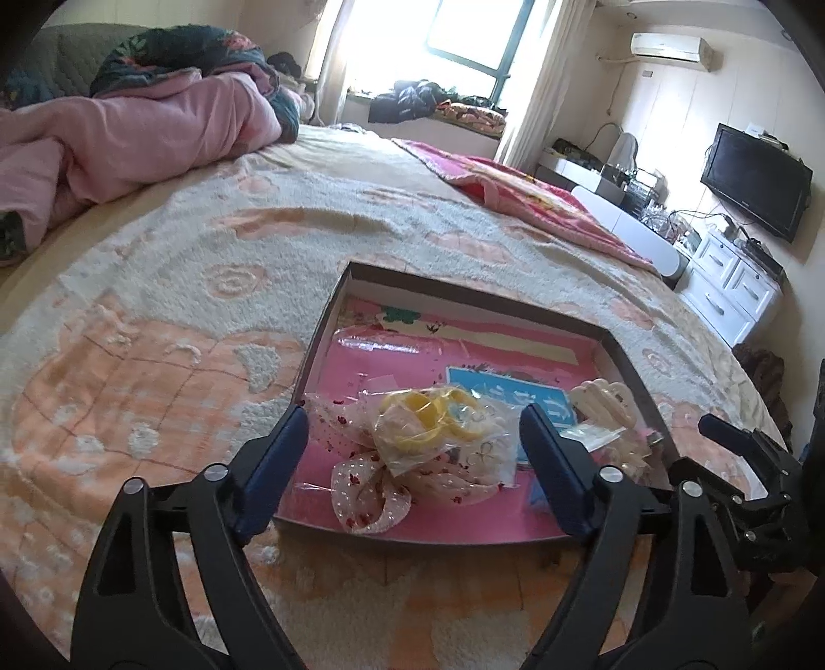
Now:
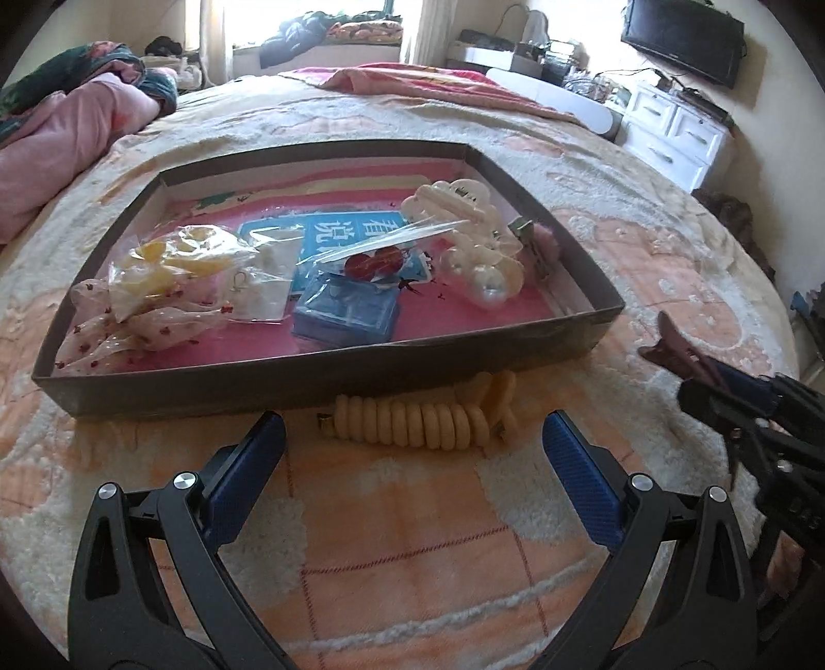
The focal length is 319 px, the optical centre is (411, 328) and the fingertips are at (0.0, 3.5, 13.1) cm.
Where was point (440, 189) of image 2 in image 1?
[606, 392]
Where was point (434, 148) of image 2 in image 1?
[583, 328]
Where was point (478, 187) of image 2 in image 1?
[627, 393]
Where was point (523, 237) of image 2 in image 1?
[652, 446]
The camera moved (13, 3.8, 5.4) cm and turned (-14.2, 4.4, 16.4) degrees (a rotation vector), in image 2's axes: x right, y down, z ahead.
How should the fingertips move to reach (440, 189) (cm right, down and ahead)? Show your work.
In image 1: (606, 392)
Lens distortion: too large to triangulate
Depth by eye ≈ 18.9 cm
Right of the camera ≈ 1.8 cm
Down from the camera ≈ -8.9 cm
From the fingertips = (right, down, depth) − fingertips = (1.8, -8.9, 18.9) − (0.0, 3.5, 13.1) = (1.8, -12.4, 5.8) cm
Between the fingers? no
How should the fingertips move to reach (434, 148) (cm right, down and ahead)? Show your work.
In image 1: (583, 328)
Lens distortion: too large to triangulate
Depth by eye ≈ 26.4 cm
Right of the camera ≈ 2.2 cm
Down from the camera ≈ -16.9 cm
From the fingertips = (right, down, depth) − fingertips = (2.2, -16.9, 26.4) − (0.0, 3.5, 13.1) = (2.2, -20.4, 13.3) cm
Between the fingers? no
